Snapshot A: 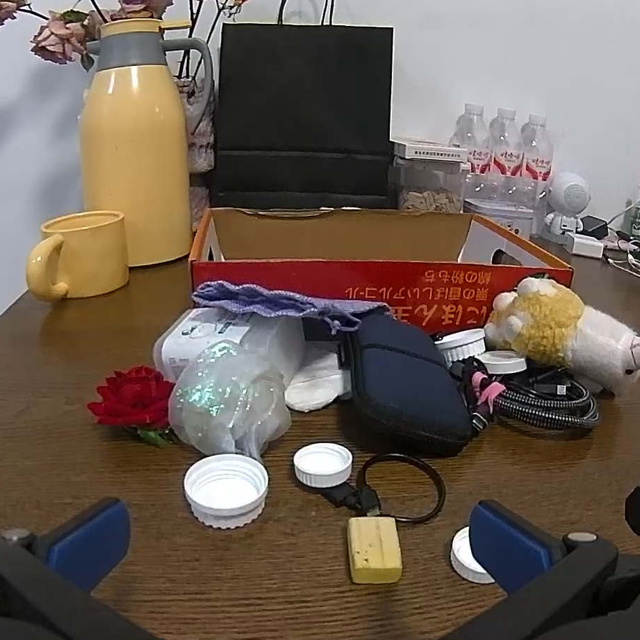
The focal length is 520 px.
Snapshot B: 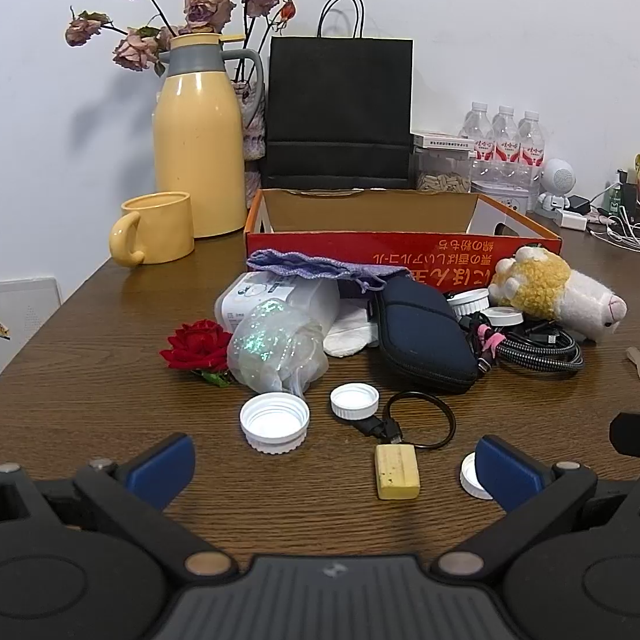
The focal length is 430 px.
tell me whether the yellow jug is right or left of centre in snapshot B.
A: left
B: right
A
